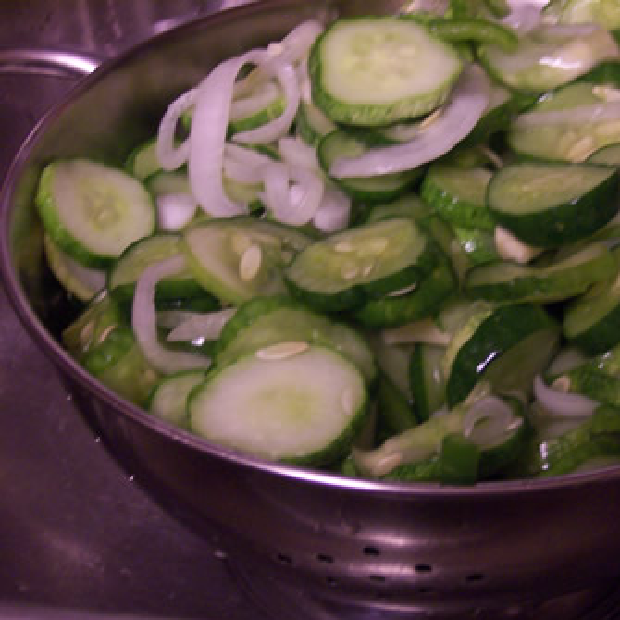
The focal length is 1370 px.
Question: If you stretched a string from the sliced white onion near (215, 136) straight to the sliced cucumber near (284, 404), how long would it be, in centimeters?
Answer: about 11.9 cm

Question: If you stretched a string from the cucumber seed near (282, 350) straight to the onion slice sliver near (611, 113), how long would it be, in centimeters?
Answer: about 13.9 cm

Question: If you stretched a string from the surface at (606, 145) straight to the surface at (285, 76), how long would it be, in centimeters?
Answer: about 11.0 cm

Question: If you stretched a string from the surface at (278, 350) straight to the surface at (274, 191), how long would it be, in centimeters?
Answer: about 7.4 cm

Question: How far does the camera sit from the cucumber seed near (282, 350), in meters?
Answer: about 0.376 m

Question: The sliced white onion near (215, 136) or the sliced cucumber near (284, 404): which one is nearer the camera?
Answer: the sliced cucumber

